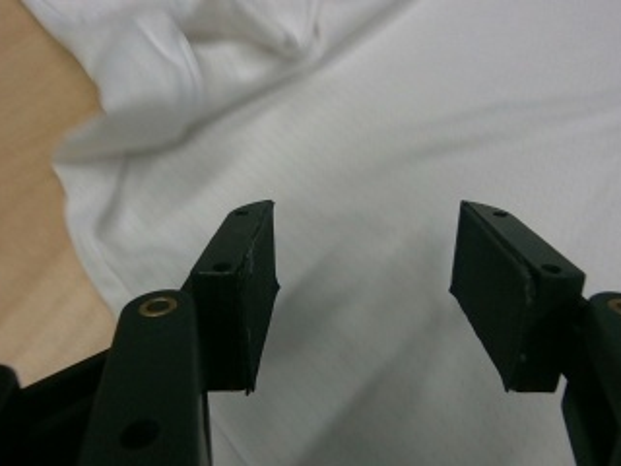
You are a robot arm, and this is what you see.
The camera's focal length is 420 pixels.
Any idea how far the spot at 204,32 is from the spot at 41,253, in cm? Answer in JSON.
Answer:
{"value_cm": 9.7}
Say the depth of the spot at 274,294. In cm, please. Answer in JSON.
Answer:
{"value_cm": 11.8}
Can you measure the spot at 274,294 to the spot at 321,57, in cm? Answer in JSON.
Answer:
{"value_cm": 8.8}
Using depth, how far is the spot at 433,162 from the spot at 144,447, in cm? Answer in JSON.
Answer:
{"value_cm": 11.3}
Work out how far the spot at 204,32 is from the camera's viewpoint. In cm, please. Answer in JSON.
Answer:
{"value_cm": 16.1}
